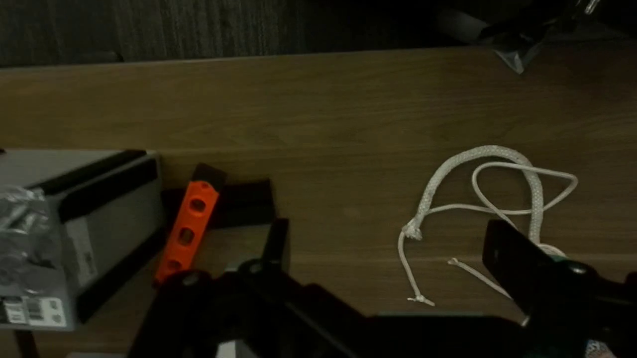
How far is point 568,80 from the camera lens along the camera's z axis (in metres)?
0.453

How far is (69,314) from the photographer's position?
347mm

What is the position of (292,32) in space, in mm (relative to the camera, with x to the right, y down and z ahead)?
(-86, -455, 1119)

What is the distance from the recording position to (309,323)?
0.084m

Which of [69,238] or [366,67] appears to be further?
[366,67]

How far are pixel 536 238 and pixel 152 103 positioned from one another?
1.849 ft

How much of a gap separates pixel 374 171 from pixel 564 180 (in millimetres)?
250

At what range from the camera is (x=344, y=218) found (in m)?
0.531

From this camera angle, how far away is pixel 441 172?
1.625 feet

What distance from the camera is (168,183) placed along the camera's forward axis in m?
0.534

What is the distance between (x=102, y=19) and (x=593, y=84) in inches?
51.47

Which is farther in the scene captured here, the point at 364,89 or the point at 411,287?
the point at 411,287

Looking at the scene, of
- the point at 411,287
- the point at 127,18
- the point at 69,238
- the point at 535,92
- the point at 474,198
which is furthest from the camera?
the point at 127,18

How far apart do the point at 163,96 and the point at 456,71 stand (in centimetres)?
38.9

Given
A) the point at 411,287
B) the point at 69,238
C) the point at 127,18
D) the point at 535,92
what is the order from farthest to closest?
the point at 127,18 > the point at 411,287 > the point at 535,92 > the point at 69,238

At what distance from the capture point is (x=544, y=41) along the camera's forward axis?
0.442m

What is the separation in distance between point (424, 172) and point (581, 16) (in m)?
0.239

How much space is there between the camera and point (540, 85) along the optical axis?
458mm

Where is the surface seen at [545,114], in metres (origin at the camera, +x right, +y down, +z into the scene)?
(0.287, -0.085, 0.466)

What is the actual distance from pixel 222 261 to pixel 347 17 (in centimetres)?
84.7

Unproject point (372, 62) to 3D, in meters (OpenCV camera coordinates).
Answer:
(0.067, -0.152, 0.469)

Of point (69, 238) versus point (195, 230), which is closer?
point (69, 238)

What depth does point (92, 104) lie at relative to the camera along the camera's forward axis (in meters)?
0.510
